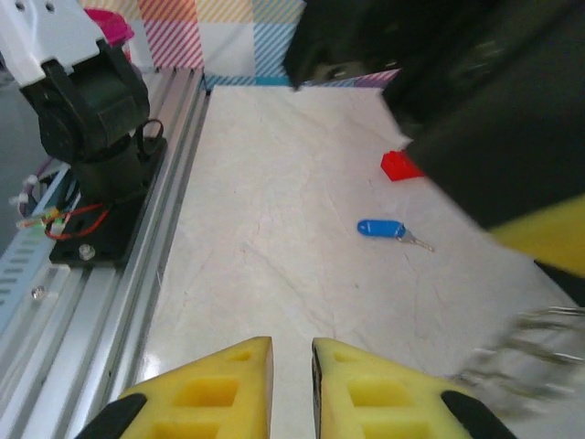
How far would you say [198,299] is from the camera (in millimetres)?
311

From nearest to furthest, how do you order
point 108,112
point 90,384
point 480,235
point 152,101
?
1. point 90,384
2. point 108,112
3. point 480,235
4. point 152,101

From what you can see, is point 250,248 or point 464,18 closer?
point 464,18

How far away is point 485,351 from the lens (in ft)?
0.93

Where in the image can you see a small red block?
(400,165)

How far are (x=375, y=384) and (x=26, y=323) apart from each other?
12.73 inches

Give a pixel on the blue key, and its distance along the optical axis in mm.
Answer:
(379,228), 363 mm

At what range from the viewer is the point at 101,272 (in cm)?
32.7

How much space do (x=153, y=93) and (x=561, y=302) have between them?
0.58m

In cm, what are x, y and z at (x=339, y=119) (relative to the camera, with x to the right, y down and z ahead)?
(7.4, -14.6, 51.6)

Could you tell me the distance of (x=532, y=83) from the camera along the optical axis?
7.3 centimetres

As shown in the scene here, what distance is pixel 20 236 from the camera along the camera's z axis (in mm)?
352

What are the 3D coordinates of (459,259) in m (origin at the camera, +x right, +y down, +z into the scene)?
(0.166, 0.037, 0.347)

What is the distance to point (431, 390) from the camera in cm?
6.4

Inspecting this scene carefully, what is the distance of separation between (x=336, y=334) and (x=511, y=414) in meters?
0.13

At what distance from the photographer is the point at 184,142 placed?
47.5 cm

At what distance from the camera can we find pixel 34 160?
0.43m

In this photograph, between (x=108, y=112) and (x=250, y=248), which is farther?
(x=250, y=248)

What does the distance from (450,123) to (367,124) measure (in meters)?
0.44
